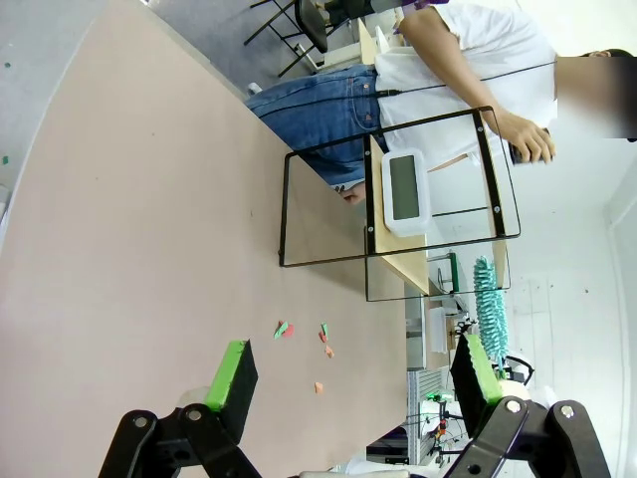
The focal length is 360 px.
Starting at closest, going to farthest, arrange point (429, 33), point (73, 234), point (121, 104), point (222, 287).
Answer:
point (73, 234) → point (121, 104) → point (222, 287) → point (429, 33)

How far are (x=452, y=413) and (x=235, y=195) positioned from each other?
6.434 feet

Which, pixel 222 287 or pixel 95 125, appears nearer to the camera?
pixel 95 125

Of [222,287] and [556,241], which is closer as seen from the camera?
[222,287]

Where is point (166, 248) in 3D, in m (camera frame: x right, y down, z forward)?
(-0.165, 0.004, 0.369)

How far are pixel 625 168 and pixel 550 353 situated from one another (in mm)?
1966

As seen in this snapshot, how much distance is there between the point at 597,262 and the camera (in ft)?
9.727

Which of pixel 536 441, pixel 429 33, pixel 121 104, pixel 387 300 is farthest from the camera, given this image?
pixel 387 300

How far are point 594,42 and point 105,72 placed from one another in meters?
2.866

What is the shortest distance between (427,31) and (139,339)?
0.681 m

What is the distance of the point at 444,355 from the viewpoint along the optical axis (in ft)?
7.339

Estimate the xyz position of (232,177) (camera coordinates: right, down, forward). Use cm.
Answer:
(-12.0, -9.3, 48.9)

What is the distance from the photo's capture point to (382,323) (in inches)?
39.05

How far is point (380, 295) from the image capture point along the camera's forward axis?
1012mm

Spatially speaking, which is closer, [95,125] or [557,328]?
[95,125]

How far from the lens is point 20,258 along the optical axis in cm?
21.8

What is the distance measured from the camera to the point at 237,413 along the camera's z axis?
0.359 feet

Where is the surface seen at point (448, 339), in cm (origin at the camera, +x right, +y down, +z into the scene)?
(90.8, 66.2, 235.2)

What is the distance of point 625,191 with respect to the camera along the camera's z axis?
2547 millimetres

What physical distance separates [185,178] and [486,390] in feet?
1.297

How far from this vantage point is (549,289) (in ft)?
10.461

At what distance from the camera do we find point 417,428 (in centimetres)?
184.4

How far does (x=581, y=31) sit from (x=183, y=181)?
275.2cm
